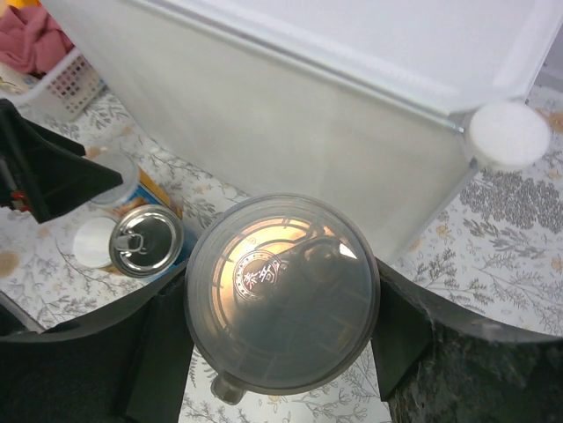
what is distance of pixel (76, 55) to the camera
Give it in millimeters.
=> about 497mm
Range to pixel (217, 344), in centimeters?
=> about 11cm
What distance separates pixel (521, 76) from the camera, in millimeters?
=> about 175mm
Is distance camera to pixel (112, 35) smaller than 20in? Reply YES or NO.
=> YES
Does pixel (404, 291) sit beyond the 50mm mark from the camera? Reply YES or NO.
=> YES
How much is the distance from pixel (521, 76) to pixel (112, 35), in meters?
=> about 0.31m
